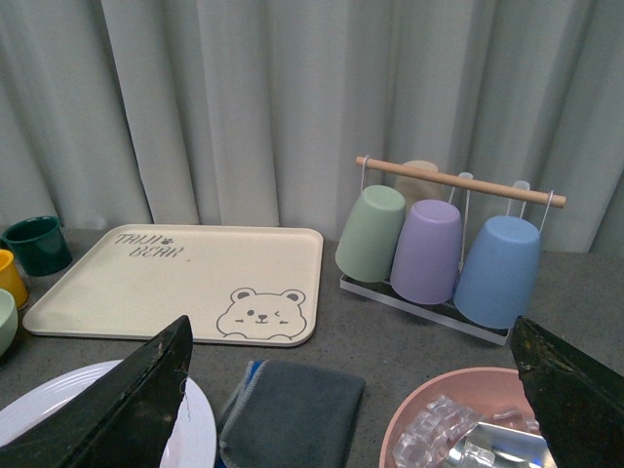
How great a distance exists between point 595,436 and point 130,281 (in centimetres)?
61.1

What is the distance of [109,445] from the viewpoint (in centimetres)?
6.7

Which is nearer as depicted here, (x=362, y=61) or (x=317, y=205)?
(x=362, y=61)

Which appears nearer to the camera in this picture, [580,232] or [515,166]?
[515,166]

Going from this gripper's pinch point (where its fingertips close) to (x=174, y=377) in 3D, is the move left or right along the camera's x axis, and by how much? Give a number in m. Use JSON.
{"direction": "left", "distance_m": 0.040}

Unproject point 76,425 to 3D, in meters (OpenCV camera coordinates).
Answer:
(-0.039, 0.031, 0.064)

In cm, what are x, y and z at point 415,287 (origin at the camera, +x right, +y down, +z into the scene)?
(12.0, 5.6, 45.0)

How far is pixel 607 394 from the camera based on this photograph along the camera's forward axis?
0.234 ft

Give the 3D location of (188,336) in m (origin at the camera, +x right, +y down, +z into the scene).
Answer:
(-0.031, 0.025, 0.098)

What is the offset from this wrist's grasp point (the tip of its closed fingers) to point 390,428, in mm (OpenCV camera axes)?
(48, 113, 176)

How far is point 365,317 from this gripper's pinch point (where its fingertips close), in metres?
0.43

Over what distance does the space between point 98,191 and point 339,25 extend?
0.49 m

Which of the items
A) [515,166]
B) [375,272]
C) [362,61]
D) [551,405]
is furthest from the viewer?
[515,166]

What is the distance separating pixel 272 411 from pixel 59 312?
1.155 ft

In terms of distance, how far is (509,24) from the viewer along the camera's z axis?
528 millimetres

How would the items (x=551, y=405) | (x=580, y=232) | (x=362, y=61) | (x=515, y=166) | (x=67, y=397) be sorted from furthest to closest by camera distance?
1. (x=580, y=232)
2. (x=515, y=166)
3. (x=362, y=61)
4. (x=67, y=397)
5. (x=551, y=405)

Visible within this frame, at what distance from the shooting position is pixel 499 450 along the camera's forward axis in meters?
0.28

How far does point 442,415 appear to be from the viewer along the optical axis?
0.30 meters

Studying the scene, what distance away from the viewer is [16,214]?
71.3 cm

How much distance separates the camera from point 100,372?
1.331 ft

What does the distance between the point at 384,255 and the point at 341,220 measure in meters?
0.20

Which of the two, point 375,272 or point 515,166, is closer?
point 375,272

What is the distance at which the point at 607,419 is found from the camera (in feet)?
0.23

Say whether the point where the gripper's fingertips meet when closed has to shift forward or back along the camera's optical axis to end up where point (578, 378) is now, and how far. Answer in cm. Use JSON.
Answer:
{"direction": "back", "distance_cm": 2.3}

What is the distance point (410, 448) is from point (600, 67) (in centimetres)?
57.0

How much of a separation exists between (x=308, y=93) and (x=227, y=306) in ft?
1.07

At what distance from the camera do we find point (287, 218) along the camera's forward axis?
70.7 centimetres
